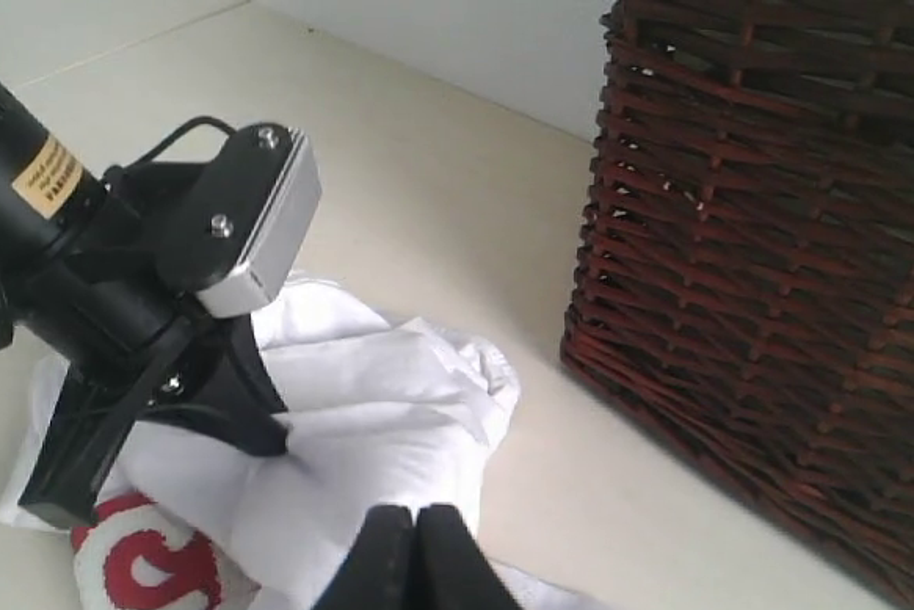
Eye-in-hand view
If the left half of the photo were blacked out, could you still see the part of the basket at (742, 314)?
yes

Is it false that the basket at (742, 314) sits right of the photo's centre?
no

